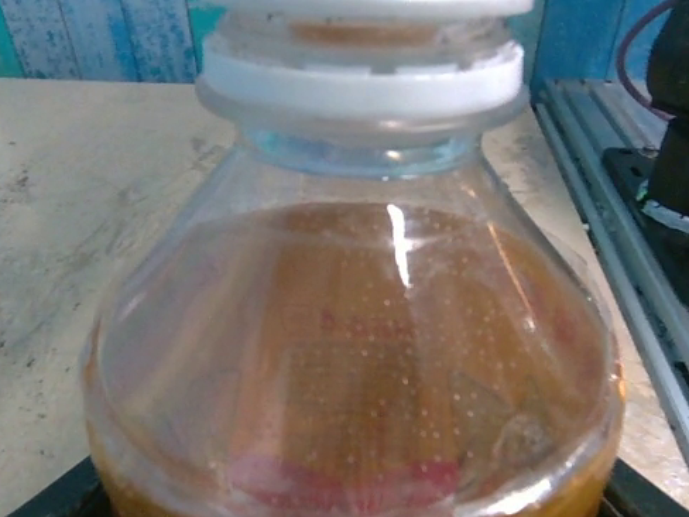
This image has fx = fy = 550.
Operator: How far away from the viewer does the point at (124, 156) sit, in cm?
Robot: 47.2
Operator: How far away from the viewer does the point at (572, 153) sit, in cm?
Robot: 49.2
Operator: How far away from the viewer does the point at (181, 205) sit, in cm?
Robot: 40.4
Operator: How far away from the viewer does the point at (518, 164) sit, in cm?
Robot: 45.6
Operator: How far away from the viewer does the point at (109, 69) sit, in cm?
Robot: 69.2
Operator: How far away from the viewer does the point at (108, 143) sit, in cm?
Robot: 49.4
